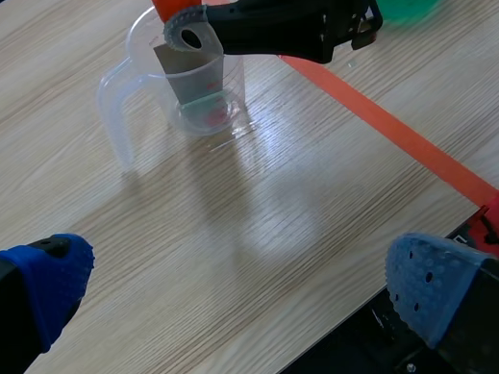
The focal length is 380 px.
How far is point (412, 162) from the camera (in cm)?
29.5
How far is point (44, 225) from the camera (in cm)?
34.1
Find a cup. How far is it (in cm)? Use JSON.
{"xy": [197, 87], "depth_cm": 28.1}
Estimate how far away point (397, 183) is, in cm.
29.0
